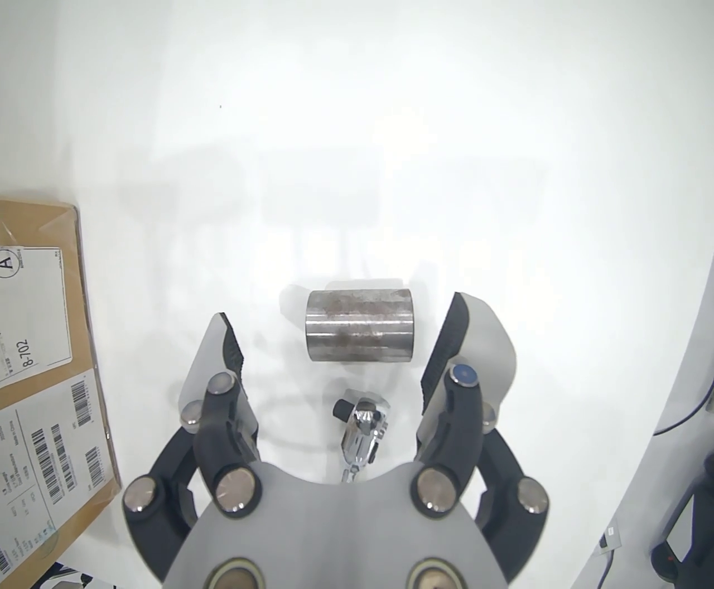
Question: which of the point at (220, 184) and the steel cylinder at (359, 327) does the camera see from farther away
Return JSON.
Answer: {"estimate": "point at (220, 184)"}

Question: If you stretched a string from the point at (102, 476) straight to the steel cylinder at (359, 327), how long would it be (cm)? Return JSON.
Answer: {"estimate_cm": 24.6}

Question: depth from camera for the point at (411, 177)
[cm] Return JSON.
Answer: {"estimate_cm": 13.9}

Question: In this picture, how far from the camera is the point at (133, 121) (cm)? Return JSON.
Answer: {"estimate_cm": 14.5}

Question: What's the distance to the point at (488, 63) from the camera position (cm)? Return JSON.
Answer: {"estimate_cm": 12.3}

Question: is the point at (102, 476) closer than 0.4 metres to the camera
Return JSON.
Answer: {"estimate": true}

